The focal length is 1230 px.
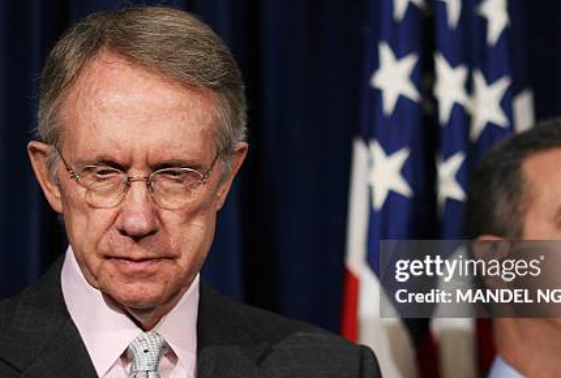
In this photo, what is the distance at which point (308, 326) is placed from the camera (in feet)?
7.00

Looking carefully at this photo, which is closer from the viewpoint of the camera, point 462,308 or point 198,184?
point 198,184

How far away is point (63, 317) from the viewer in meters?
1.91

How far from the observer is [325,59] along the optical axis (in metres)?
3.31

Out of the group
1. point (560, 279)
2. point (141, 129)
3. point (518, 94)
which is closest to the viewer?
point (141, 129)

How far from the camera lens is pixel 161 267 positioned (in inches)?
73.1

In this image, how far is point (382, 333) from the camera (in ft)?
9.83

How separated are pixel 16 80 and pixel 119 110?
1051 millimetres

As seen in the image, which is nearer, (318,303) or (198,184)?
(198,184)

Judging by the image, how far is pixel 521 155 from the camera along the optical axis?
111 inches

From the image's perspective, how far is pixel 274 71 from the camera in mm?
3199

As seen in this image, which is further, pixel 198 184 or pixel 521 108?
pixel 521 108

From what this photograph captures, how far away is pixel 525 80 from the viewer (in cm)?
323

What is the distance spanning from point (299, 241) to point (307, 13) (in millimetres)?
611

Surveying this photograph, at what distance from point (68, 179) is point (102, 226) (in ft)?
0.32

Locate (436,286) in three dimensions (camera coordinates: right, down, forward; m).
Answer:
(0.33, 0.20, 2.57)

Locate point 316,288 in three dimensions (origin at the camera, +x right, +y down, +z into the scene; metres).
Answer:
(0.10, 0.27, 3.29)

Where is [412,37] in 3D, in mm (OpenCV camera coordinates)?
(334, -384, 3095)

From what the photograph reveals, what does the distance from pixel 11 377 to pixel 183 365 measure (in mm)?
269

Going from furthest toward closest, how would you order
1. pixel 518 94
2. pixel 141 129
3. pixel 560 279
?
pixel 518 94, pixel 560 279, pixel 141 129

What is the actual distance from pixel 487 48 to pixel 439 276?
79 cm

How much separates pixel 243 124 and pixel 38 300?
0.43m

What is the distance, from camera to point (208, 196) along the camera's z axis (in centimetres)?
191
